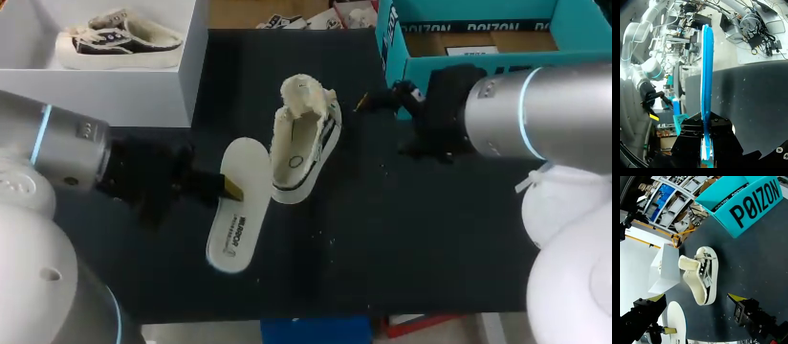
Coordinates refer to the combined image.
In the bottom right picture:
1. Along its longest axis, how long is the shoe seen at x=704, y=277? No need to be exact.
My estimate is 20 centimetres.
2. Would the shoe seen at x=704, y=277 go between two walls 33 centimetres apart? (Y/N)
Y.
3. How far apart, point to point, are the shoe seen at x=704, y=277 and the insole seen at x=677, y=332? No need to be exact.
~22 centimetres
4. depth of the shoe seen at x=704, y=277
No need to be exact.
Close to 29 centimetres.
